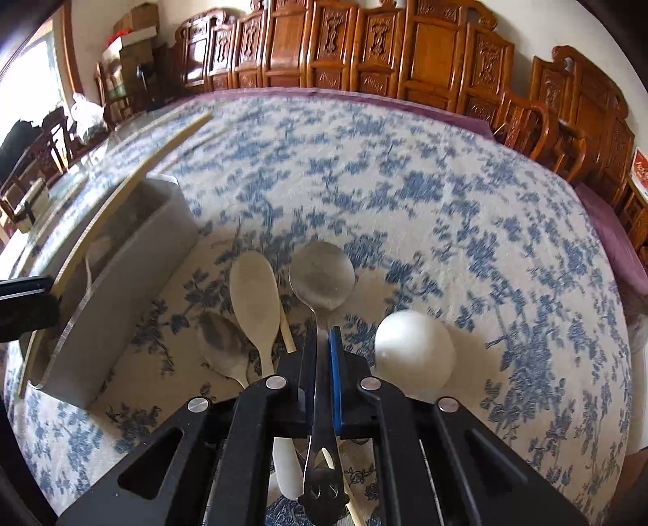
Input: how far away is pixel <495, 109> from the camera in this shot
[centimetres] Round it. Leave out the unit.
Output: 68
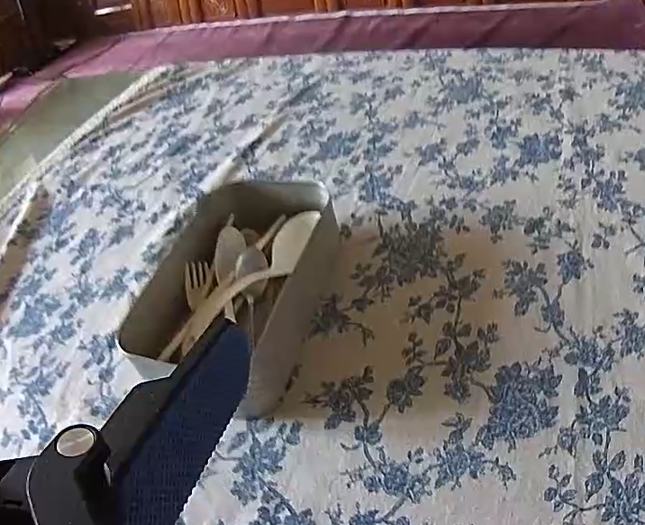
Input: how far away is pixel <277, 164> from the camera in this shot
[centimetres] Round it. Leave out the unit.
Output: 63
